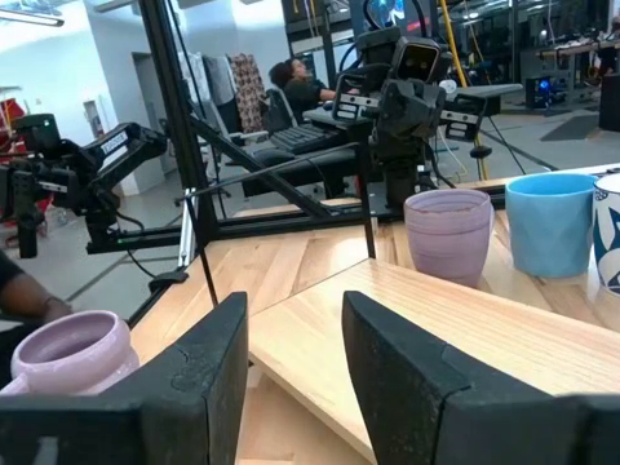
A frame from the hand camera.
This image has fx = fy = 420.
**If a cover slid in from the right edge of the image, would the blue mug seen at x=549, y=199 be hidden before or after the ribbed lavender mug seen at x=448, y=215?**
Before.

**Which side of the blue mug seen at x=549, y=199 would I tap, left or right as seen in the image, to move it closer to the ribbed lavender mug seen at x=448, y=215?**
Right.

